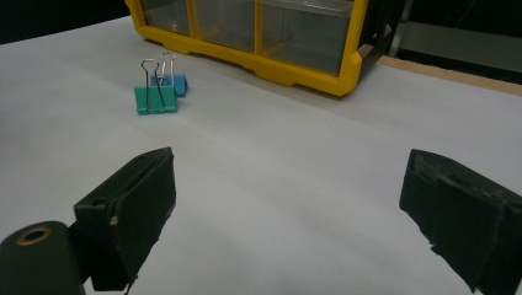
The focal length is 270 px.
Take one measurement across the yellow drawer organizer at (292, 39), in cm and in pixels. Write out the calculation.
Actual size ≈ 33.6 cm
Edges: (165, 47), (384, 47)
Apparent size = 384 − 165 = 219 px
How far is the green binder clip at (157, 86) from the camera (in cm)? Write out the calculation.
Actual size ≈ 4.0 cm
Edges: (134, 88), (172, 85)
Apparent size = √((172 − 134)² + (88 − 85)²) = 38 px
Distance = focal length × actual size ÷ apparent size = 270 × 4.0 ÷ 38 = 28.4 cm
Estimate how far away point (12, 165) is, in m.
0.235
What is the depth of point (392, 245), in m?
0.175
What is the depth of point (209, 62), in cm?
40.5
